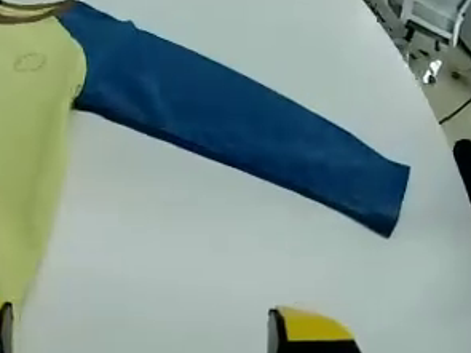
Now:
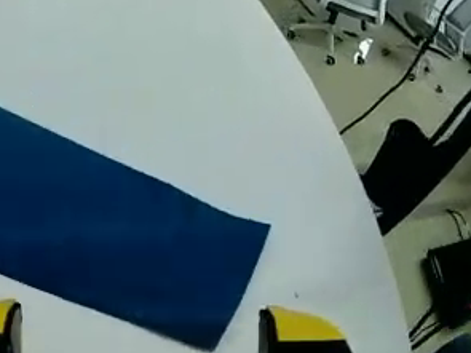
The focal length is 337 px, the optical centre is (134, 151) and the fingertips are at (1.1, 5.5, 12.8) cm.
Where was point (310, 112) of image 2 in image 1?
[418, 103]
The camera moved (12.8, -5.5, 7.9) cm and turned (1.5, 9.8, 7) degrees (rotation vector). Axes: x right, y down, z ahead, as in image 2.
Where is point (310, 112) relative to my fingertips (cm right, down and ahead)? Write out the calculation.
Same point in image 1: (418, 103)
Lens distortion: too large to triangulate
Depth by eye ~ 29.2 cm
Right of the camera ~ 16.9 cm
Down from the camera ~ -3.8 cm
Offset = (right, down, depth) - fingertips = (16.9, -3.8, 29.2) - (1.1, 5.5, 12.8) = (15.8, -9.3, 16.4) cm
Between the fingers? no
